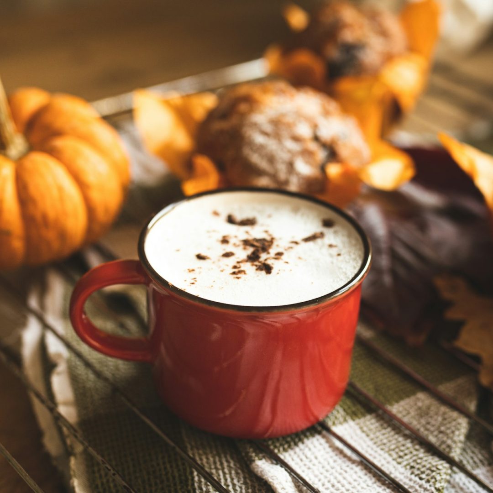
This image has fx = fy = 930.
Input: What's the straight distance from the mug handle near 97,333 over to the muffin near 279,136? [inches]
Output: 5.5 inches
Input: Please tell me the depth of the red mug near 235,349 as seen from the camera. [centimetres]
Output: 34.0 centimetres
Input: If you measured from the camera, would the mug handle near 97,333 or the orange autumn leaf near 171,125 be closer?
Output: The mug handle
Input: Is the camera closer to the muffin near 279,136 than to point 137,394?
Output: No
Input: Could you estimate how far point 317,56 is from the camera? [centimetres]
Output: 54.6 centimetres
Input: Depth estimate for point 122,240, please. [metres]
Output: 0.478 metres
